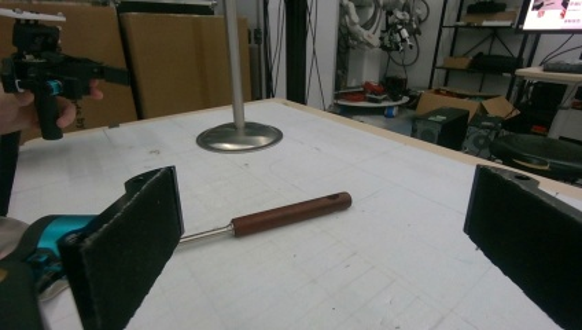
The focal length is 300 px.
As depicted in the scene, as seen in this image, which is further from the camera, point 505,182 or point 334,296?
point 334,296

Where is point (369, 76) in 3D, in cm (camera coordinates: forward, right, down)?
(315.8, 83.9, -93.2)

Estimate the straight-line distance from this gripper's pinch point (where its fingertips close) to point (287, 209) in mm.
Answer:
176

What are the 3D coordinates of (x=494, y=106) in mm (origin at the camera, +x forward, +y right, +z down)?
(2261, 1557, -441)

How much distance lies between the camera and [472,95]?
2521 mm

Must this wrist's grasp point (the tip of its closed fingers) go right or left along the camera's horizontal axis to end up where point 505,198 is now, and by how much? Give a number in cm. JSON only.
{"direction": "right", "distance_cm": 4.7}

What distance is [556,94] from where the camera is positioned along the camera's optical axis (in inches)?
73.19

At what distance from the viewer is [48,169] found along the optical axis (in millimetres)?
405

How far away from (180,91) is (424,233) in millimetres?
1883

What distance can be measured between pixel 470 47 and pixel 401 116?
995 mm

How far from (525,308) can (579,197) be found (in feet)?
0.645

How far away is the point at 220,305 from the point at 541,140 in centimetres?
126.7

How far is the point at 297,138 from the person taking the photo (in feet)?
1.676

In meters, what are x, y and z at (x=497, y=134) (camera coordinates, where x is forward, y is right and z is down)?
(1.517, 1.059, -0.155)

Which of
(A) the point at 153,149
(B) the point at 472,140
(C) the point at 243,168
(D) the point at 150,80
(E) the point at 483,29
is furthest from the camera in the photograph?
(E) the point at 483,29

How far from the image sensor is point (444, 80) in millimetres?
3135

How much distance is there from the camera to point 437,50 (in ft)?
10.070

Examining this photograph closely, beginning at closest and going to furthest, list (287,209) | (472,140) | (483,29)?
(287,209), (472,140), (483,29)

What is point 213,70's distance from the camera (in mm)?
1967

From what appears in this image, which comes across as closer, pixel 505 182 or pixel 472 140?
pixel 505 182

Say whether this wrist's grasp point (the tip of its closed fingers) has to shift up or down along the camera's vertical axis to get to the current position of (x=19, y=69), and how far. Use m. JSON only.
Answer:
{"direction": "up", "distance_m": 0.123}

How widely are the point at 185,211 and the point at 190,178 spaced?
77 mm

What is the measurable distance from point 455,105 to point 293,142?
2.296 metres

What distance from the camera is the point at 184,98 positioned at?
75.25 inches

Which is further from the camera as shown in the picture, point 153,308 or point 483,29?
point 483,29

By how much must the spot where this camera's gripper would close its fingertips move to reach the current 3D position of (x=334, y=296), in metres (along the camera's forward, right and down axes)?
(0.095, 0.021, 0.085)

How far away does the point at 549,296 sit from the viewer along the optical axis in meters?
0.065
